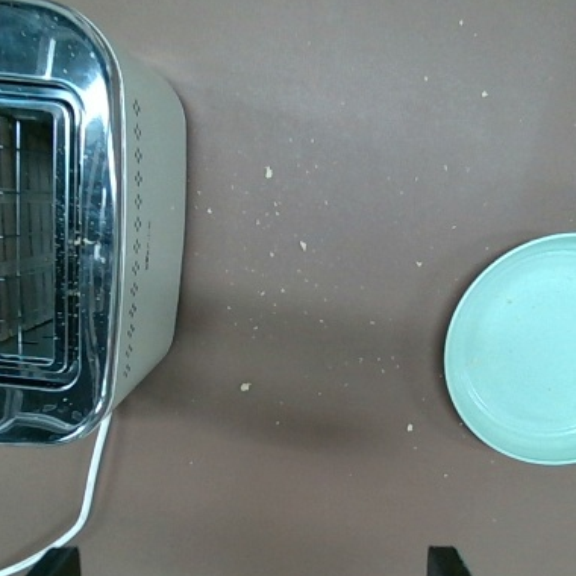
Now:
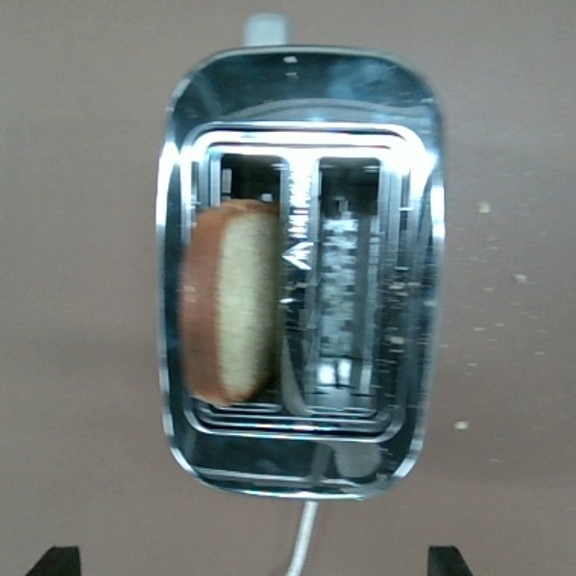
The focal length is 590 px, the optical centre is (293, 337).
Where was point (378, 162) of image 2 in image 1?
[50, 116]
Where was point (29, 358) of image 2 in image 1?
out of view
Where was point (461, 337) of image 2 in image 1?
[245, 300]
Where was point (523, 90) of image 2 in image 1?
[309, 54]
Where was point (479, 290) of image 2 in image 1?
[263, 254]
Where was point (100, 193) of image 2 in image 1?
out of view
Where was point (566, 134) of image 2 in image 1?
[350, 103]
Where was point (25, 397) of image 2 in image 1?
out of view
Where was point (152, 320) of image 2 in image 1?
out of view
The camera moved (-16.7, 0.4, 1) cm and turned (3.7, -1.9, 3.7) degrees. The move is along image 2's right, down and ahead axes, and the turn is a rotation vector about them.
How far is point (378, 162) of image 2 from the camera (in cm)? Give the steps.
In image 1: (50, 116)
Lens distortion: small
Corrected for the turn = (50, 116) rotated by (-3.7, 1.9, -3.7) degrees = (65, 176)
Disparity in x = 65 - 378 = -313 px
Pixels from centre = 65 - 293 = -228 px
Depth = (focal length * move right - pixels from centre * move ahead) / disparity = (590 * (-16.7) - (-228) * 1) / (-313) = (-9853 - (-228)) / (-313) = -9625 / (-313) = 30.8 cm
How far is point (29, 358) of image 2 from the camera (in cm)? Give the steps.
In image 1: out of view, so can't triangulate
Depth by eye ~ 51.9 cm
